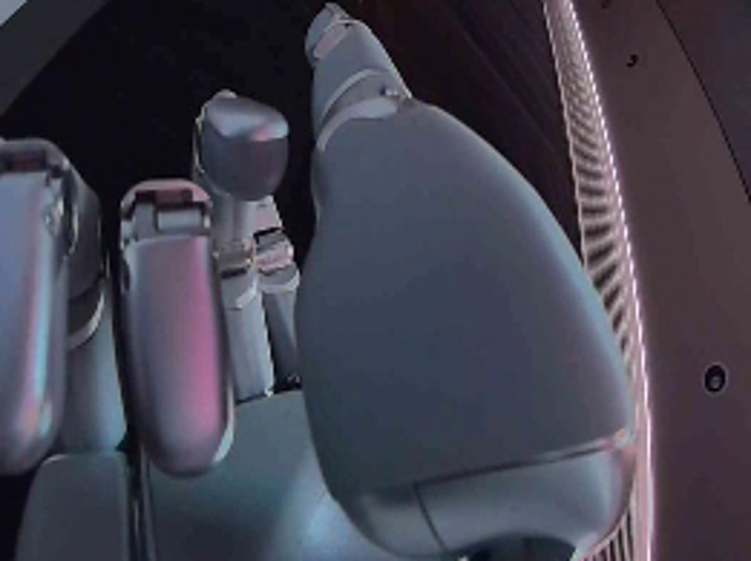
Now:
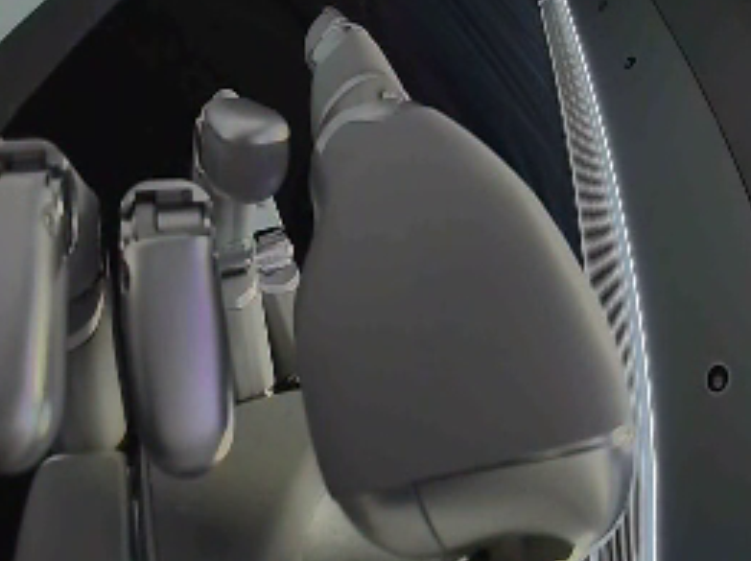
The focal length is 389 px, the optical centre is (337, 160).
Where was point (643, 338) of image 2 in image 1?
[640, 337]
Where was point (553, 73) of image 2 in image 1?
[556, 71]
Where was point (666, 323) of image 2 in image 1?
[663, 323]
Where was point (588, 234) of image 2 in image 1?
[588, 232]
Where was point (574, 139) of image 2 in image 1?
[575, 136]
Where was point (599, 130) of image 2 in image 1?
[601, 128]
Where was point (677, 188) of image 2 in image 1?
[678, 187]
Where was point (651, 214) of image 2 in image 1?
[651, 213]
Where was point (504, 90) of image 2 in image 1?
[507, 85]
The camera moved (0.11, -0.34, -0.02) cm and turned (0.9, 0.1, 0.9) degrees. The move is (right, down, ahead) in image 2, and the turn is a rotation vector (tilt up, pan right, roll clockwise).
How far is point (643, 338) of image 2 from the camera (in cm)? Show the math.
Same point in image 1: (640, 337)
Lens distortion: too large to triangulate
Depth by eye ≈ 111.0 cm
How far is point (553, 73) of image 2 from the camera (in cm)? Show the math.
Same point in image 1: (556, 71)
Lens distortion: too large to triangulate
Depth by eye ≈ 226.2 cm
